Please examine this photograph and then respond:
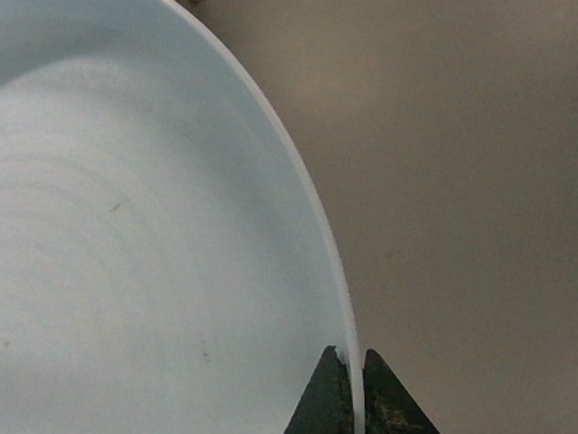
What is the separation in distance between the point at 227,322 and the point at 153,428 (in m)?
0.031

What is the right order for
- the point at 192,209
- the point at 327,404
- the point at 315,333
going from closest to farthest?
the point at 327,404, the point at 315,333, the point at 192,209

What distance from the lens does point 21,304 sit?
0.450 feet

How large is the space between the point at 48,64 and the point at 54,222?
38 millimetres

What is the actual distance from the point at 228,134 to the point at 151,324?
1.71 inches

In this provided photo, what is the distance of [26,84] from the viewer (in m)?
0.144

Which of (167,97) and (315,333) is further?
(167,97)

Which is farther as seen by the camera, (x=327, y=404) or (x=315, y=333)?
(x=315, y=333)

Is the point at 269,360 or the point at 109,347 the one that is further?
the point at 109,347

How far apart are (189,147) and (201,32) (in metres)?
0.026

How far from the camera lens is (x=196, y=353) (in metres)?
0.119

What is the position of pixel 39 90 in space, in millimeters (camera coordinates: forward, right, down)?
(142, -60, -31)

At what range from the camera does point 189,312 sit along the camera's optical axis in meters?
0.120

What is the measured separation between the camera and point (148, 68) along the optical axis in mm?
125

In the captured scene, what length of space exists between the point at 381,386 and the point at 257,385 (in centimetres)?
2.9

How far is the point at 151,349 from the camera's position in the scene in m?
0.122

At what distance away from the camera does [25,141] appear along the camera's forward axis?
0.469 ft

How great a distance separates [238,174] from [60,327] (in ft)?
0.184

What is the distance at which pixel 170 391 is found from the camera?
12.0 cm

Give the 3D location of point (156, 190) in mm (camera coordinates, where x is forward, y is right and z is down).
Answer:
(126, -29, -6)

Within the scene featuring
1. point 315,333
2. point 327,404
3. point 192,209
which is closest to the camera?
point 327,404

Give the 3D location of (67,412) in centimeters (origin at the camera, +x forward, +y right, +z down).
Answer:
(12.9, -4.9, 4.4)

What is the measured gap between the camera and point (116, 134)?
131 mm
